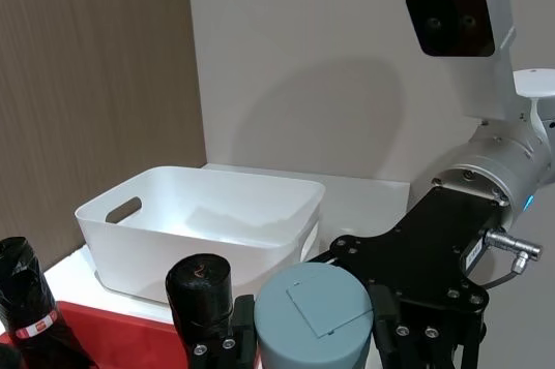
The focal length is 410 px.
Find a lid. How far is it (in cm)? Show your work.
Pixel: (311, 315)
Edge pixels: (257, 330), (371, 323)
Apparent span = sqrt((371 - 257)^2 + (330 - 323)^2) = 114 px
True span: about 4.6 cm
Depth = focal length * true span / apparent span = 410 * 4.6 / 114 = 16.5 cm
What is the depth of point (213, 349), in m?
0.152
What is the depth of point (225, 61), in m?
0.892
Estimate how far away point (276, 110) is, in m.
0.897
